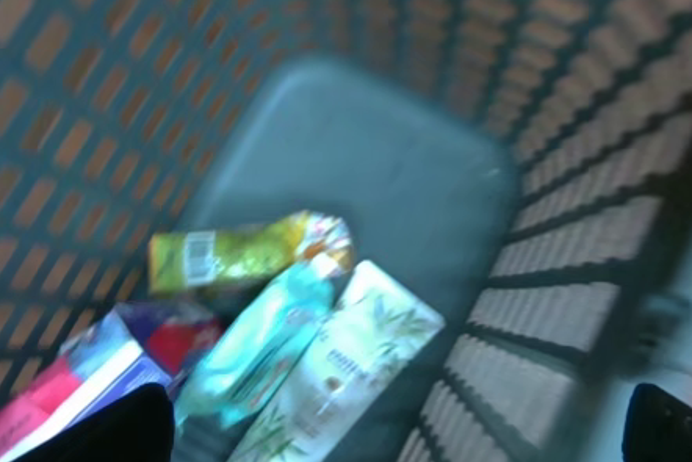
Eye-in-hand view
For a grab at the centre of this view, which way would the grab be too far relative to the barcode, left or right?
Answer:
right
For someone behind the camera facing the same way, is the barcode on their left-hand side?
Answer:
yes
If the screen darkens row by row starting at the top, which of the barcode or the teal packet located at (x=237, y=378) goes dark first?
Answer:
the barcode
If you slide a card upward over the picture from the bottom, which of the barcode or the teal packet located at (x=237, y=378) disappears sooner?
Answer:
the teal packet
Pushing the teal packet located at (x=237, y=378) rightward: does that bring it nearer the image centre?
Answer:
yes
